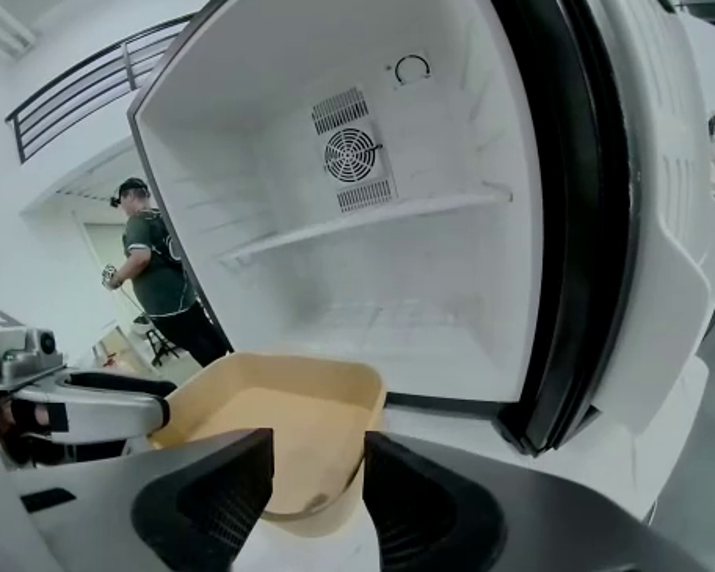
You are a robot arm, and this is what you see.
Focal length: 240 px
Distance from the spot at pixel 400,251 to the spot at pixel 214,314? Use inches.

roughly 12.2 inches

Estimate the camera's range to the spot at pixel 293,395. Use inches.

roughly 6.3 inches

From where this photo was taken, how far away is the spot at pixel 298,221? Use inches.

roughly 17.1 inches

Depth comparison between the spot at pixel 214,314 and the spot at pixel 400,251: which is farther?

the spot at pixel 400,251

Depth to the spot at pixel 173,438, please. Use inches.

roughly 4.4 inches

Compute the depth of the spot at pixel 455,213 in camera coordinates. Use inches.

roughly 13.4 inches

Where along the depth axis is the spot at pixel 300,337, counting from the camera? Use inches.

roughly 15.1 inches

Could you work out the distance between the spot at pixel 455,213 and the spot at pixel 298,221? Use inches.

roughly 10.5 inches

